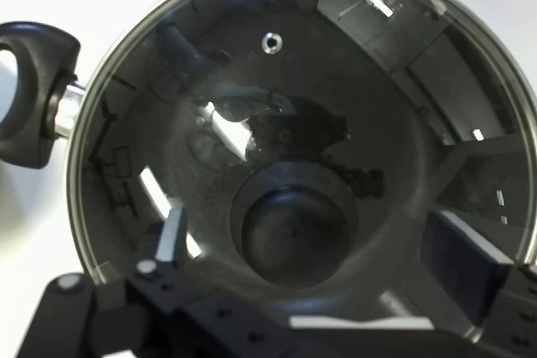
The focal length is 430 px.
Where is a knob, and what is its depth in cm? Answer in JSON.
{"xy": [296, 236], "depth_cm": 17.5}
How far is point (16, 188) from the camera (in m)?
0.36
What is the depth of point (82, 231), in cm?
24.8
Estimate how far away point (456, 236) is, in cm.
13.9
